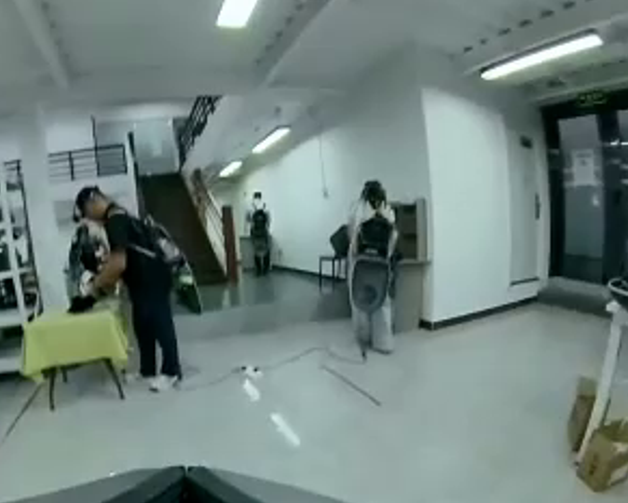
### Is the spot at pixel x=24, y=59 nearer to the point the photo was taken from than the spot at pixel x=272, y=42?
yep

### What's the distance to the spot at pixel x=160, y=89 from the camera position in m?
~3.29 meters

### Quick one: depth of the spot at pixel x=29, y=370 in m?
~1.59 meters

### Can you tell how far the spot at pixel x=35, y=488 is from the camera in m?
~0.94 meters

